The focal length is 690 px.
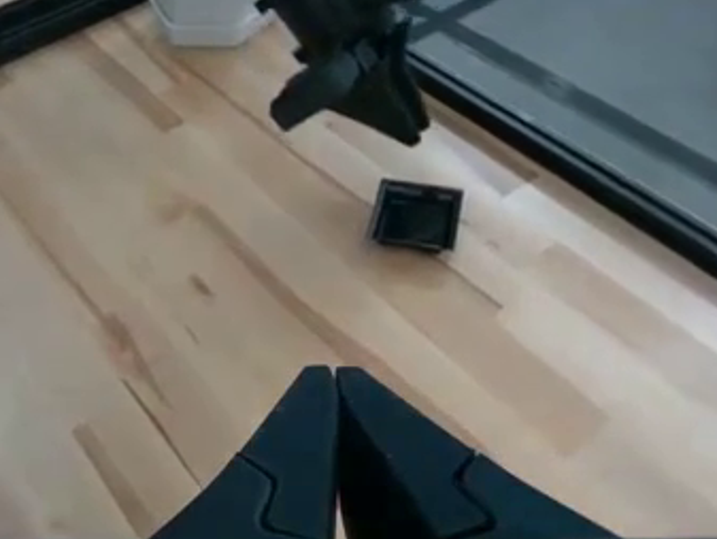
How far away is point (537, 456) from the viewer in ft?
1.367

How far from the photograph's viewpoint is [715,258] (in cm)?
50.0

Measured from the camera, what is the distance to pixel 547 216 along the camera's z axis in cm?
53.9

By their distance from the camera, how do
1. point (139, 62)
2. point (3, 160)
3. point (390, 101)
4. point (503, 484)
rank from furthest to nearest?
1. point (139, 62)
2. point (3, 160)
3. point (390, 101)
4. point (503, 484)

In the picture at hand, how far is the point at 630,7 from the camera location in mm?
2298

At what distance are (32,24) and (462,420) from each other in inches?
22.98

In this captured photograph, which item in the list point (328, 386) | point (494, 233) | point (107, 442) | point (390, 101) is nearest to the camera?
point (328, 386)

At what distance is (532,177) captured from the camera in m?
0.564

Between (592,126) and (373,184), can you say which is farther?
(592,126)

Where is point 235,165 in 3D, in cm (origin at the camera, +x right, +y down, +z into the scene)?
(-10.4, -8.7, 57.3)

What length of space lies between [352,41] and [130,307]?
0.778 feet

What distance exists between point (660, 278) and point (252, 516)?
49.3cm

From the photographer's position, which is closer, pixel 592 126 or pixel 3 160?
pixel 3 160

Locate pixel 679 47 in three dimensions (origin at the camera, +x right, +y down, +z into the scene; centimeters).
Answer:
(94.2, -65.4, 216.2)

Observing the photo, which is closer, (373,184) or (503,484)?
(503,484)

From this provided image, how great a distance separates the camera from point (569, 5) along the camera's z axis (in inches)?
91.23

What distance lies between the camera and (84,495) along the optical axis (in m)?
0.392

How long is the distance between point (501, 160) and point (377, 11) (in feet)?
0.574

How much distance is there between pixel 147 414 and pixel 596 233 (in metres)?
0.344

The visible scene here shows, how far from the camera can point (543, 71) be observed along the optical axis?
2.097 m

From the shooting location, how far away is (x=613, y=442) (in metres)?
0.424

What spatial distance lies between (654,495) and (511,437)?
3.20 inches

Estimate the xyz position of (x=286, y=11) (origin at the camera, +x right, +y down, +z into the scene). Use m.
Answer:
(-0.048, -0.167, 0.449)
